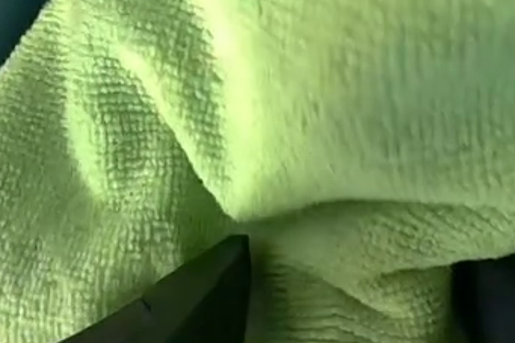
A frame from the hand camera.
Are my finger tips less than 3 cm off from the green towel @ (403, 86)?
no

